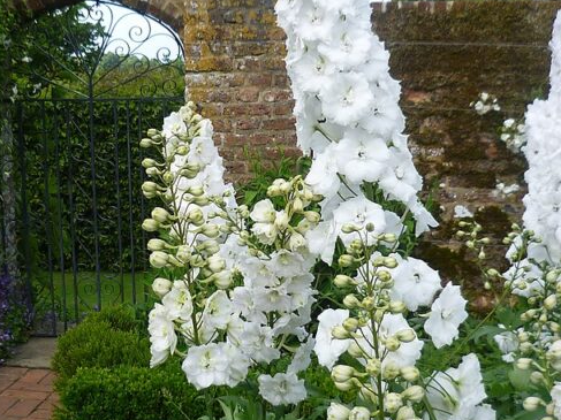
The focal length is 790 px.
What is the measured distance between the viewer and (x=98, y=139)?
9201 mm

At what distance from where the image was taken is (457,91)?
205 inches

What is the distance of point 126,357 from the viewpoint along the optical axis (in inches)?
164

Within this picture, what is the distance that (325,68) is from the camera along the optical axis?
1.65 metres

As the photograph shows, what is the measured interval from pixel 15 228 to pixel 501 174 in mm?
3779

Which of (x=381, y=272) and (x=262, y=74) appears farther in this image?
(x=262, y=74)

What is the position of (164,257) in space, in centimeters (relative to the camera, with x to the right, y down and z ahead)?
(-23, 9, 155)

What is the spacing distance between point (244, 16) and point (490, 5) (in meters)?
1.70

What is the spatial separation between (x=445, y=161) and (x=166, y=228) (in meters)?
3.82

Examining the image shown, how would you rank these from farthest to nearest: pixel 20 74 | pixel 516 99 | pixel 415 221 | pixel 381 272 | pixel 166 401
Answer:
pixel 20 74, pixel 516 99, pixel 166 401, pixel 415 221, pixel 381 272

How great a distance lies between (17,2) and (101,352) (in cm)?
310

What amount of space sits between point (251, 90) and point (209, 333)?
4407 millimetres

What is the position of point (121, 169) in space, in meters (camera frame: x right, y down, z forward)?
(-2.03, -0.52, 9.95)

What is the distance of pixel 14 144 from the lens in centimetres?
641

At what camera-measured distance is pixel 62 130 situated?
8.82 m

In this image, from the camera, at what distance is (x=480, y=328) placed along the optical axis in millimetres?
2045

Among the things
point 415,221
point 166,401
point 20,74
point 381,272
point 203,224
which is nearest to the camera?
point 381,272

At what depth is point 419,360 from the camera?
65.7 inches

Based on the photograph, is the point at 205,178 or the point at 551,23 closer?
the point at 205,178

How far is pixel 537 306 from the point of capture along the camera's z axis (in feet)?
8.55

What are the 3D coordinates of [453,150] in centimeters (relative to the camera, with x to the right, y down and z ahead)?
(109, -38, 522)

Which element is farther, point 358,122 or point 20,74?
point 20,74

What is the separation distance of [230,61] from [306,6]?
4.22 m
